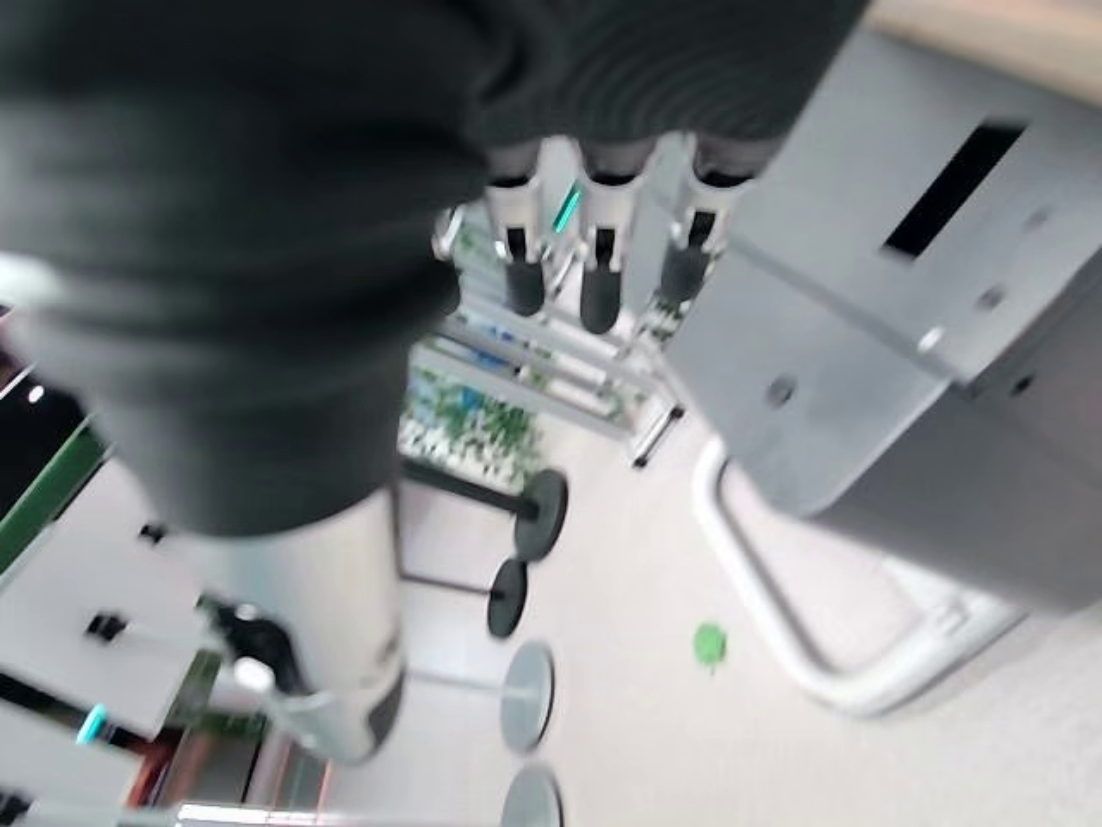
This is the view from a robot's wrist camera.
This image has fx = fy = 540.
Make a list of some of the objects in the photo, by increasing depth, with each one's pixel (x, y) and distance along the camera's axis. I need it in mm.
- white metal tube frame: [968, 622]; 654 mm
- green round object: [710, 640]; 1117 mm
- gray round base stand: [526, 695]; 1617 mm

